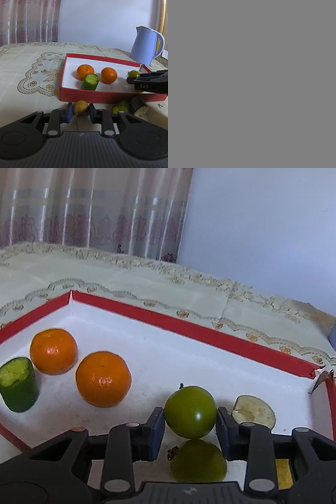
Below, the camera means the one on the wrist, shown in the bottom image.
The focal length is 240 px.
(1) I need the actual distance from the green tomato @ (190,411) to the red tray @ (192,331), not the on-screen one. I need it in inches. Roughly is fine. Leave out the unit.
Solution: 6
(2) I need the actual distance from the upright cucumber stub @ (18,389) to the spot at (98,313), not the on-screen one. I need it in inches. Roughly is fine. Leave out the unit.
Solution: 6
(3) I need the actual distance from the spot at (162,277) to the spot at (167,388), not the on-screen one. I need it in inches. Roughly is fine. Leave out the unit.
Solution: 12
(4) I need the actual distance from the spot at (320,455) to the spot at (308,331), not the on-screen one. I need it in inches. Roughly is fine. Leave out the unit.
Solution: 16
